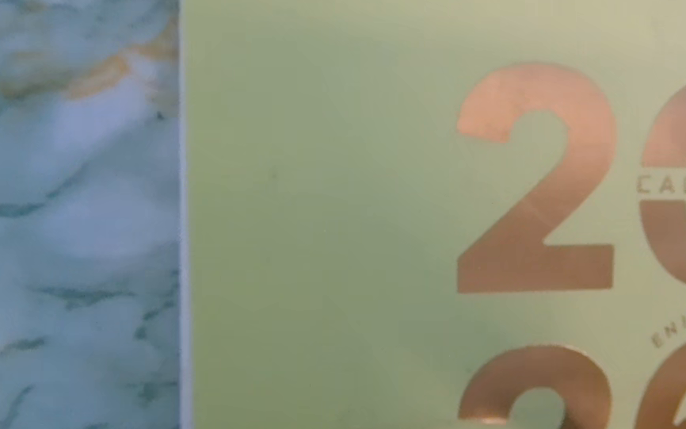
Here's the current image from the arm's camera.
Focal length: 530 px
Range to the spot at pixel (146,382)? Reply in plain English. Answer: That's 0.096 metres.
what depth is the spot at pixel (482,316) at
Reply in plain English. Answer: I'd say 0.094 metres.
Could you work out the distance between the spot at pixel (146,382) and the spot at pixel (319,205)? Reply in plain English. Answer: Roughly 0.043 metres in a straight line.
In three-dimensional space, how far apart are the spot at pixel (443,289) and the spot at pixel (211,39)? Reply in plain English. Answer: Estimated: 0.054 metres.
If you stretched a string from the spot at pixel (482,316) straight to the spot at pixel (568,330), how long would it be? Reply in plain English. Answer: Estimated: 0.017 metres.
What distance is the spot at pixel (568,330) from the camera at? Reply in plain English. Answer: Its depth is about 0.095 metres.
